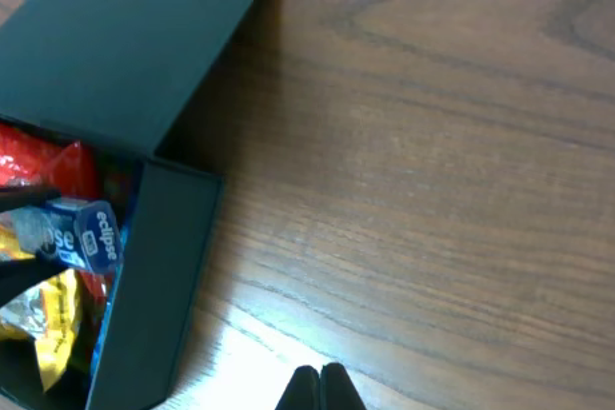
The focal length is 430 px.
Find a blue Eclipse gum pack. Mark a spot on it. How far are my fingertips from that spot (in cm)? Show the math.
Where the fingertips would meet: at (312, 397), depth ≈ 9.5 cm
Blue Eclipse gum pack: at (67, 231), depth ≈ 24.0 cm
Forward = object depth − fingertip depth = 24.0 − 9.5 = 14.5 cm
Right of the fingertips ≈ -13.7 cm
Down from the fingertips ≈ -3.9 cm
Total distance = √(forward² + right² + down²) = √(14.5² + (-13.7)² + (-3.9)²) = 20.3 cm
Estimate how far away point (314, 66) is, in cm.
29.8
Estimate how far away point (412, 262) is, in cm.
27.5
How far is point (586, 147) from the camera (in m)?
0.242
